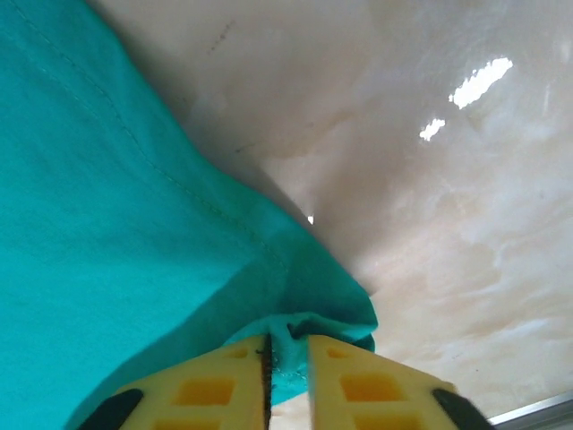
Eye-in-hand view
1. what's the real distance the spot at pixel (x=45, y=289) to the spot at pixel (x=14, y=247)
[m] A rough figure will do.
approx. 0.02 m
2. From this vantage point, how far off is the spot at pixel (x=538, y=330)? [m] A rough figure will do.
approx. 0.11 m
3. The spot at pixel (x=312, y=87) closer than the spot at pixel (x=45, y=289)?
yep
4. Is the gap between the camera and the spot at pixel (x=14, y=247) smaller than 0.04 m?
nope
5. Has the spot at pixel (x=134, y=339) got more than 0.07 m of space between it and the camera?
yep
6. Report the depth value at the spot at pixel (x=482, y=308). [m] A rough figure will do.
approx. 0.11 m
7. I'd like the distance from the camera to the spot at pixel (x=105, y=182). [m] A rough figure will do.
approx. 0.09 m
8. dist the spot at pixel (x=538, y=330) to the spot at pixel (x=134, y=339)? [m] A rough figure will do.
approx. 0.14 m
